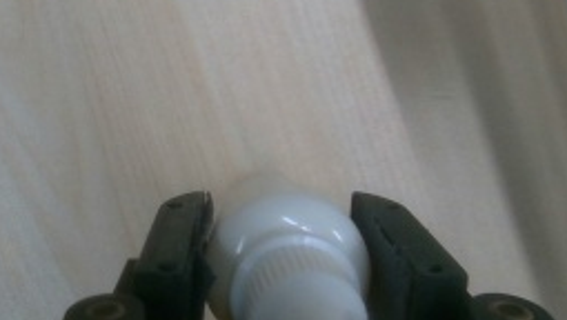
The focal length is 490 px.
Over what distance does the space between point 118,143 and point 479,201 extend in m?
0.108

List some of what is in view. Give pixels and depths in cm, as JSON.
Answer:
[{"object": "small white plastic bottle", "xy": [292, 287], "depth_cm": 7.2}]

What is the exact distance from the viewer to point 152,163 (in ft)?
0.444

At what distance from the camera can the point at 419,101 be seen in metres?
0.147

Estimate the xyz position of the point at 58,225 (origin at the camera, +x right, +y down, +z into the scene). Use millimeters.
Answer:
(-64, 19, 132)

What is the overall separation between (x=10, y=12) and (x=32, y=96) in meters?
0.023

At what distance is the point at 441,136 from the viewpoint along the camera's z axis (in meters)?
0.149

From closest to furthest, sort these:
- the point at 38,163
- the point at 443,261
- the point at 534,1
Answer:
1. the point at 443,261
2. the point at 38,163
3. the point at 534,1

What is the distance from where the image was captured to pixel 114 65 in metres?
0.133

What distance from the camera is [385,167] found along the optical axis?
0.480ft

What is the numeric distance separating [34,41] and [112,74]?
2.3cm

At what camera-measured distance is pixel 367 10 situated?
144 mm

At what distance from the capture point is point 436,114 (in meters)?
0.148

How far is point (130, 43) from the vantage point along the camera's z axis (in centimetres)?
13.3

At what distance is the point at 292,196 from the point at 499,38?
0.308 ft

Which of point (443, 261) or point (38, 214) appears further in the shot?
point (38, 214)

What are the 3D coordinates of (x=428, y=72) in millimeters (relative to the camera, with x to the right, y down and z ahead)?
(41, -25, 147)

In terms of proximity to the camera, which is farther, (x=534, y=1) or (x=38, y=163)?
(x=534, y=1)
